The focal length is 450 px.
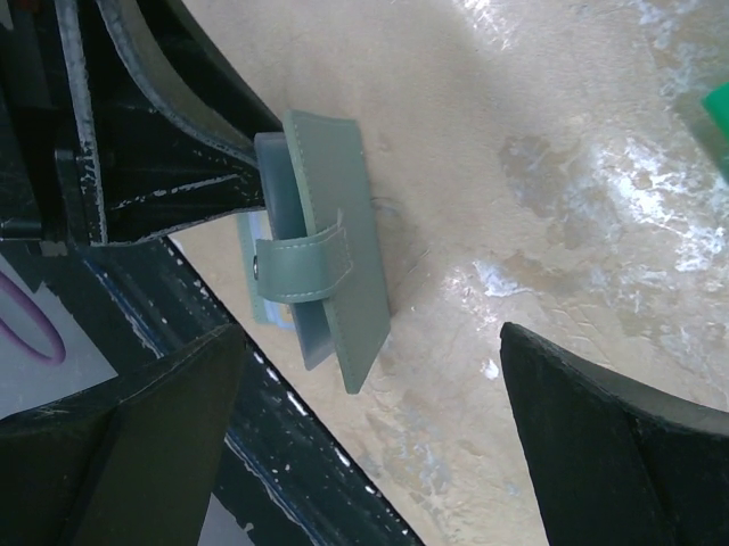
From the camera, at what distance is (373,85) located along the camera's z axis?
21.2 centimetres

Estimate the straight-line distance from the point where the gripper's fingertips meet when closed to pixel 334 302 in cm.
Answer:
2.1

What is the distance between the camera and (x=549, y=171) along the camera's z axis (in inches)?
7.64

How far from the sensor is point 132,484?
0.082 meters

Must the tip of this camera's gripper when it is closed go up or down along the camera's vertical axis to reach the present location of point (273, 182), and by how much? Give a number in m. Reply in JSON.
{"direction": "up", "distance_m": 0.051}

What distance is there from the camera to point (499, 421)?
0.233 m

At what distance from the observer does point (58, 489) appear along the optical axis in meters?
0.063

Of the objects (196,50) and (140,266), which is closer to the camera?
(196,50)

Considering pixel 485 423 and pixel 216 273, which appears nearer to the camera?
pixel 485 423

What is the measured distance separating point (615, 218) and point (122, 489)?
0.196 meters

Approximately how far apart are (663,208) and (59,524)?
0.213 m

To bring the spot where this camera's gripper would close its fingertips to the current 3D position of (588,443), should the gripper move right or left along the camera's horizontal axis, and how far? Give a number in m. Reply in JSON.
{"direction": "right", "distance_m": 0.044}

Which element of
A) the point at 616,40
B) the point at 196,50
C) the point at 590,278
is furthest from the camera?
the point at 590,278

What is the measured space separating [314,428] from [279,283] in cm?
15.6

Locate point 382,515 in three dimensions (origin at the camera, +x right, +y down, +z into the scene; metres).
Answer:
(0.005, 0.146, 0.274)

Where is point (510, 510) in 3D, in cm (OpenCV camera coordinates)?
(7.5, 12.7, 24.4)

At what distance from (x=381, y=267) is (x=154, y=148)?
11.9 cm

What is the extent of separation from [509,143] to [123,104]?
0.491 ft

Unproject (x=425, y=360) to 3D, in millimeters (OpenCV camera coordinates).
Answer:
(28, 43, 239)

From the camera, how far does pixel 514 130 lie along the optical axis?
0.641 ft

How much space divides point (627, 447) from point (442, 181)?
157 millimetres

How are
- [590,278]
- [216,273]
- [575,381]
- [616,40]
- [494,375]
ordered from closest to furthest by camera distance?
[575,381]
[616,40]
[590,278]
[494,375]
[216,273]

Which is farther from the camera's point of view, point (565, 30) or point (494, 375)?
point (494, 375)

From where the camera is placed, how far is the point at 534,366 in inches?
4.62

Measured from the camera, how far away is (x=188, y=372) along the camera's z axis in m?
0.106

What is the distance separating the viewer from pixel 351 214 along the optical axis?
0.193m

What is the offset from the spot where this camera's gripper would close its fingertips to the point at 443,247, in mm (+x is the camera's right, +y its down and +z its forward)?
(36, -34, 71)
